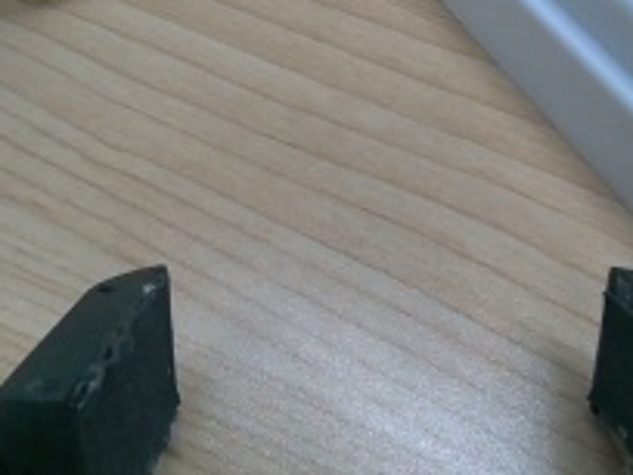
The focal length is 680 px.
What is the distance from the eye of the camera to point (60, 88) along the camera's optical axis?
144mm

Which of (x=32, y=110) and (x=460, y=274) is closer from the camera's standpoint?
(x=460, y=274)

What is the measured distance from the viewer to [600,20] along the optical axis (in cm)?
11.9

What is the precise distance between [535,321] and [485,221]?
0.83 inches

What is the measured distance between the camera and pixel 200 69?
0.147 metres

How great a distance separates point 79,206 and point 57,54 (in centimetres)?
4.2

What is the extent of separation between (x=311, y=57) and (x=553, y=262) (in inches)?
2.65

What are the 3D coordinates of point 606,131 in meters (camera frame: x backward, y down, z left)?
(-0.122, -0.019, -0.052)

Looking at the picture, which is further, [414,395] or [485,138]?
[485,138]

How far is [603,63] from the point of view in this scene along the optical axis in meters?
0.119

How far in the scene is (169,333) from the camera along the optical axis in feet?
0.286

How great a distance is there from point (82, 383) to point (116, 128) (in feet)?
0.276

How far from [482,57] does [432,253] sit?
0.051m

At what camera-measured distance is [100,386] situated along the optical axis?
6.6 cm

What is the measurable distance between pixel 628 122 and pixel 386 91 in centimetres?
4.8

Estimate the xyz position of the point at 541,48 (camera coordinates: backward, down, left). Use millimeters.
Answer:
(-130, -36, -43)

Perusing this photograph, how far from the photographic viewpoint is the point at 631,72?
115 mm

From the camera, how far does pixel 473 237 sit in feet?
0.402

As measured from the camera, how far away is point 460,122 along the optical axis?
137mm

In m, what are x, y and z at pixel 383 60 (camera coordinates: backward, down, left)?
(-0.147, -0.038, -0.014)

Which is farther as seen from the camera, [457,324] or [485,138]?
[485,138]
